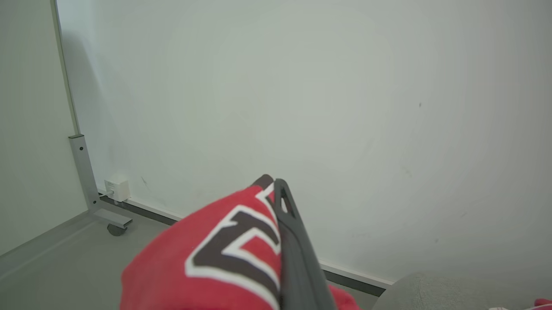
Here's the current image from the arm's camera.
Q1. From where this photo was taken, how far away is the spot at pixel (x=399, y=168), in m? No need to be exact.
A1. 0.52 m, roughly.

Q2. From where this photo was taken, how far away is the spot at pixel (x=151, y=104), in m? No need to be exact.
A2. 0.72 m, roughly.

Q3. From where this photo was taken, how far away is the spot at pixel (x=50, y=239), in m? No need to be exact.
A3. 0.71 m, roughly.

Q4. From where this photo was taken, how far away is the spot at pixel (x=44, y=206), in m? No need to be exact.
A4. 0.66 m, roughly.

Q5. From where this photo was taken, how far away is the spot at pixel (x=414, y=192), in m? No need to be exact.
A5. 0.53 m, roughly.

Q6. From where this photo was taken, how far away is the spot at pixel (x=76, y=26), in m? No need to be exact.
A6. 0.71 m, roughly.

